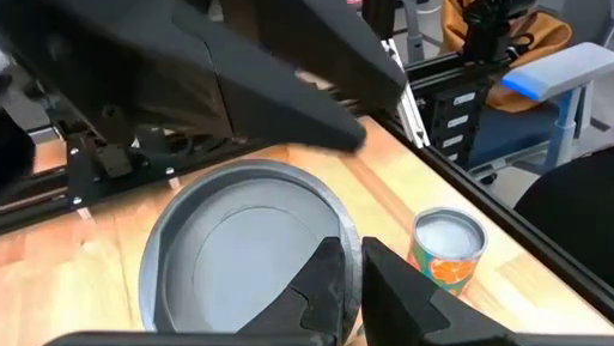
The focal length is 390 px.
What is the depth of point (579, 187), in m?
0.608
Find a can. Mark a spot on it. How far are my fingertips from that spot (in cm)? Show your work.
Where the fingertips would meet: pixel (348, 252), depth ~ 11.0 cm
Can: pixel (448, 246), depth ~ 34.1 cm
Forward = object depth - fingertip depth = 34.1 - 11.0 = 23.1 cm
Right of the fingertips ~ 11.0 cm
Down from the fingertips ~ 3.5 cm
Distance = sqrt(forward**2 + right**2 + down**2) = sqrt(23.1**2 + 11.0**2 + 3.5**2) = 25.8 cm
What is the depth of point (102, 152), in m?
0.445
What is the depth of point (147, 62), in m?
0.096
